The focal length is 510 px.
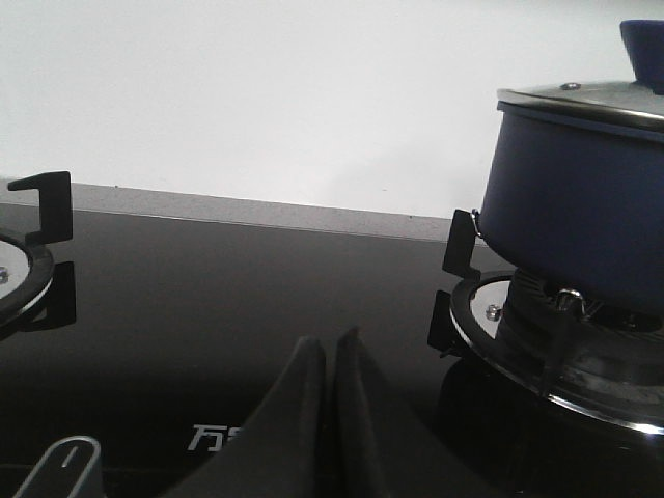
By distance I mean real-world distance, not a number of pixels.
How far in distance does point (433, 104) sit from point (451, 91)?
0.023 metres

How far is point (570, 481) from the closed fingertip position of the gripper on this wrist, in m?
0.176

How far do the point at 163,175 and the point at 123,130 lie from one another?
0.059 meters

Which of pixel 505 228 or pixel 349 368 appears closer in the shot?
pixel 349 368

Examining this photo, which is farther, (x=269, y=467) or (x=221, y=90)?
(x=221, y=90)

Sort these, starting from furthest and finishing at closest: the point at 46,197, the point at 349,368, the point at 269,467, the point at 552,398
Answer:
the point at 46,197 > the point at 552,398 > the point at 349,368 > the point at 269,467

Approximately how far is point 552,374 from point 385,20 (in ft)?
1.219

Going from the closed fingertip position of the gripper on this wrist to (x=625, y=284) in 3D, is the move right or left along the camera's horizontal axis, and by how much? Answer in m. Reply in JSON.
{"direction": "right", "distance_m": 0.141}

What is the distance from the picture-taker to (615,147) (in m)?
0.236

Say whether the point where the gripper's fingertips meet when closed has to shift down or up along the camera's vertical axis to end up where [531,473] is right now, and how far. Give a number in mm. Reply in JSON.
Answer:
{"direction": "down", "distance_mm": 78}

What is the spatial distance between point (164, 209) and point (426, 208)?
282 millimetres

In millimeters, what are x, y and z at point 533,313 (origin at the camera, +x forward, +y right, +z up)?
(308, 120, -51)

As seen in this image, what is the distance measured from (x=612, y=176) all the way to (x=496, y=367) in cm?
12.2

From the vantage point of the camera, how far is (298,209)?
21.75 inches

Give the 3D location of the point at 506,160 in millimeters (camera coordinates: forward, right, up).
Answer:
(293, 99, 39)

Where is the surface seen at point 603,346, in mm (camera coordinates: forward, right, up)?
(280, 147, -64)

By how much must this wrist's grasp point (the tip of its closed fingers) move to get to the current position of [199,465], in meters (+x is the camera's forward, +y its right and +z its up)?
(0.098, -0.055, -0.065)

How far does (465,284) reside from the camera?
38.3 centimetres

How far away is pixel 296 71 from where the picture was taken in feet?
1.698

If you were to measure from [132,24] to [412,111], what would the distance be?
288 mm

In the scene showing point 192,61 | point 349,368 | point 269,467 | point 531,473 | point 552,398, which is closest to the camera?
point 269,467

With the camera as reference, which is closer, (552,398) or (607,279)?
(607,279)

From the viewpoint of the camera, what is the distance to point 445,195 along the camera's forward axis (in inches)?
22.65

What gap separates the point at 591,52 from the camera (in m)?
0.533

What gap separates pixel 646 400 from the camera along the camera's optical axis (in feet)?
0.905

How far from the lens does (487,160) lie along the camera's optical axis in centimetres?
56.5

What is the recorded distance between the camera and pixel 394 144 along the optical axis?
0.551 meters
